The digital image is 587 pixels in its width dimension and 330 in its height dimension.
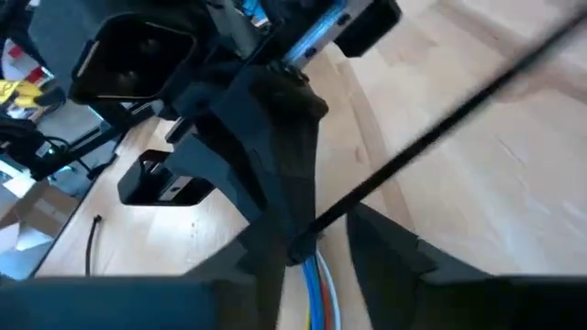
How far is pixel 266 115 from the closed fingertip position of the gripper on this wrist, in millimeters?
50

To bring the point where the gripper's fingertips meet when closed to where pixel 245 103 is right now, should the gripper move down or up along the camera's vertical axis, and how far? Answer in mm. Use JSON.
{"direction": "up", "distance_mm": 45}

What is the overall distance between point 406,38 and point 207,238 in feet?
0.865

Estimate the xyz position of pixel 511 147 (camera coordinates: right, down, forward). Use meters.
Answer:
(0.119, -0.010, 0.160)

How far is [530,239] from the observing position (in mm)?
126

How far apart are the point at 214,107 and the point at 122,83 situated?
4.2cm

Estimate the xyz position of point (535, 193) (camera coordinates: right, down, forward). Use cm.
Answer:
(11.3, 1.3, 13.7)

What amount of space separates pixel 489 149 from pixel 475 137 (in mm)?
13

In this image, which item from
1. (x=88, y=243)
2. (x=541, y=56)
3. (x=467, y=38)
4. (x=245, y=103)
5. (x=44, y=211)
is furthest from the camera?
(x=44, y=211)

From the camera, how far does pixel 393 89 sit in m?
0.249

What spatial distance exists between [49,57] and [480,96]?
0.233 m

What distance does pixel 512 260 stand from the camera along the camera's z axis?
124 mm

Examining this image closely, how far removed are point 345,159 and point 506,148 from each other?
0.320 ft

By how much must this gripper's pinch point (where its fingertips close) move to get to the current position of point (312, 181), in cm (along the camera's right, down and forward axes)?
(-0.1, -1.1, 2.8)

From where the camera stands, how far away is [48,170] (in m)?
0.623

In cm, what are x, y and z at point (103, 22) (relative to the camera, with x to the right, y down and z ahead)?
(-6.9, -5.2, 10.8)

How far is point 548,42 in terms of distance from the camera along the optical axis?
0.647 ft

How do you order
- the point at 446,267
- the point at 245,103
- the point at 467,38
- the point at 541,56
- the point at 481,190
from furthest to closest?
1. the point at 467,38
2. the point at 541,56
3. the point at 481,190
4. the point at 245,103
5. the point at 446,267

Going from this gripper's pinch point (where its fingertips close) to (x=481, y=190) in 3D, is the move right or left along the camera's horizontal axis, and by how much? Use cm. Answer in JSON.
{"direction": "right", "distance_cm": 8.7}

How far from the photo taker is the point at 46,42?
0.114 meters

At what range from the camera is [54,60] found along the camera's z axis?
115 millimetres

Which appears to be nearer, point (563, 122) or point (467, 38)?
point (563, 122)

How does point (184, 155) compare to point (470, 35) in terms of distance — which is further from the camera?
point (470, 35)

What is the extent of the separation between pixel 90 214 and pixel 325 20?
1.314ft

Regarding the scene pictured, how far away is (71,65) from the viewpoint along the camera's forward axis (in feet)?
0.371

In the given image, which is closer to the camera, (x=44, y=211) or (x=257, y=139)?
(x=257, y=139)

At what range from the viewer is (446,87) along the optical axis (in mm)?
218
